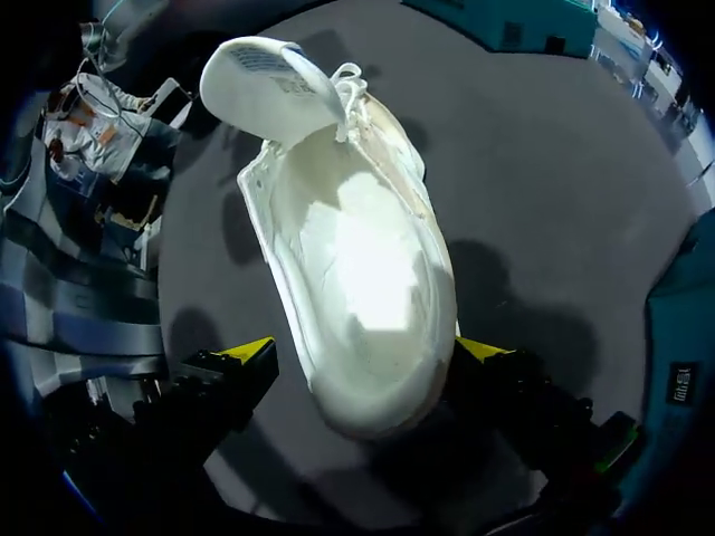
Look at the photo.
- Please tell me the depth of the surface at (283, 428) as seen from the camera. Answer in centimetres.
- 17.6 cm
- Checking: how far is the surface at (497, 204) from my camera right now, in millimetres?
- 177 mm
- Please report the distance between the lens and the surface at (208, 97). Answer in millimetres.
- 73 mm
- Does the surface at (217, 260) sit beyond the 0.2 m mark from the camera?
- yep
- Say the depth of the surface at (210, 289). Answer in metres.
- 0.232 m
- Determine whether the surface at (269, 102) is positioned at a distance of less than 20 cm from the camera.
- yep
